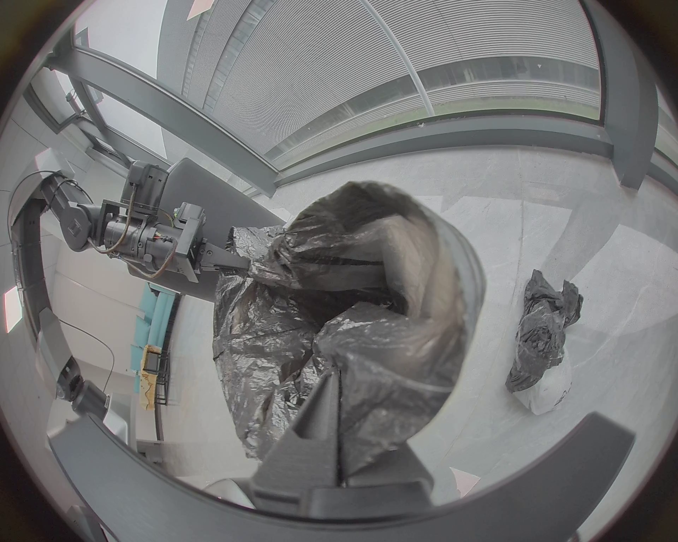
Where along the depth axis is pixel x=475, y=380, counting from the camera? No need to be exact. Answer: It's 22 cm away.
Where along the depth axis is pixel x=400, y=136, counting from the camera? No need to be exact. Answer: It's 45 cm away.
Where along the depth axis is pixel x=482, y=235, counting from the camera? No need to be exact. Answer: It's 29 cm away.
Where along the depth axis is pixel x=478, y=348, counting from the camera? No need to be exact. Answer: It's 24 cm away.
Where along the depth axis is pixel x=271, y=171, counting from the camera? No need to be exact. Answer: It's 98 cm away.
